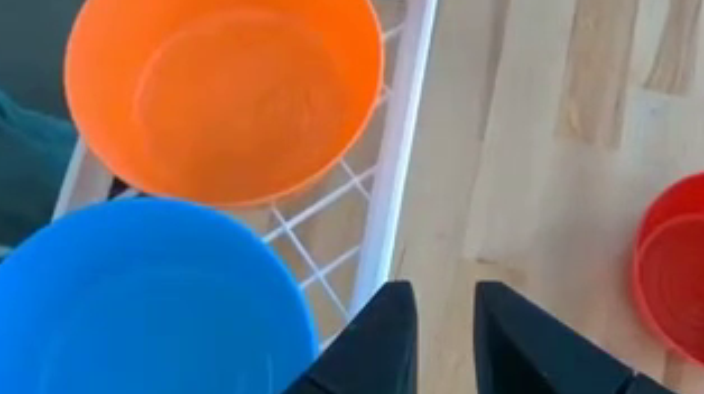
**Which one is farther, camera-wise: point <554, 251> or point <79, 88>?**
point <554, 251>

**Give me the direct distance from point <397, 110> to point <68, 379>. Measure in inches.**
6.6

**ok so point <433, 144> and point <315, 41>, which one is further away from the camera in this shot**
point <433, 144>

**Point <626, 263> to point <79, 88>, how far, in inches?**
12.9

**Give me the depth of point <626, 263>. Measure in inches.**
17.5

